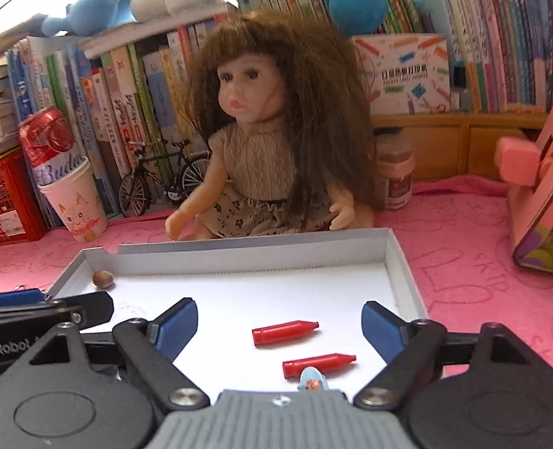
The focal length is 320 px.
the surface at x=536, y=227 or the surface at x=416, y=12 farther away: The surface at x=416, y=12
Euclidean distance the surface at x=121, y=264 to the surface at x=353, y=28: 14.2 inches
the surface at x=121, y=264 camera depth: 11.7 inches
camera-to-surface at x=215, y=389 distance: 7.4 inches
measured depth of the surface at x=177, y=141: 16.4 inches
